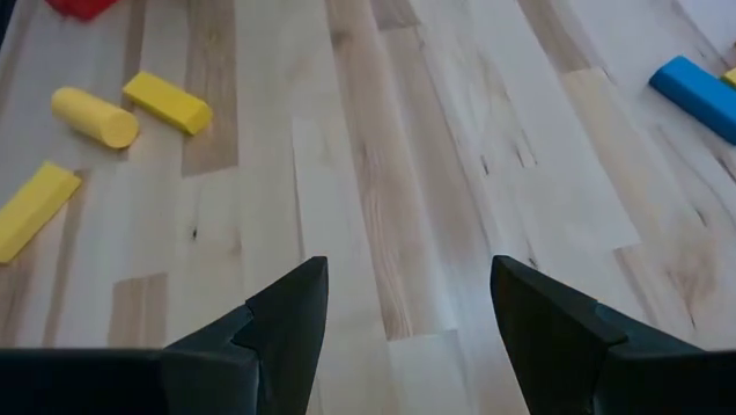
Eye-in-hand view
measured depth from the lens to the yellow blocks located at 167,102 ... 30 centimeters.
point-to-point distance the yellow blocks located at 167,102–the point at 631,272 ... 36 centimeters.
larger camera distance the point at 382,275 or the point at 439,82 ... The point at 439,82.
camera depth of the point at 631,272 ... 23 centimeters.
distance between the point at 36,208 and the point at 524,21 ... 42 centimeters.
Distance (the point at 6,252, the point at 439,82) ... 34 centimeters.
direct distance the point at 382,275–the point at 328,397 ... 8 centimeters.
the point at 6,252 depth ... 26 centimeters.
